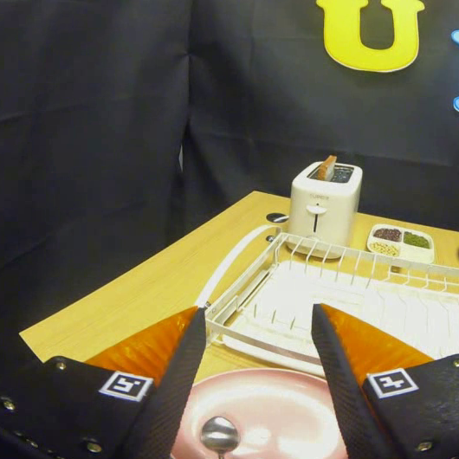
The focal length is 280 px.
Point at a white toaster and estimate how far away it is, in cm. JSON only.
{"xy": [325, 198], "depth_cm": 49.9}
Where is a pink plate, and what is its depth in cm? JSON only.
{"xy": [271, 400], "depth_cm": 22.8}
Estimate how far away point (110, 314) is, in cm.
35.3
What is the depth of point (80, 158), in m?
0.666
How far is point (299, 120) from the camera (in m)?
0.846
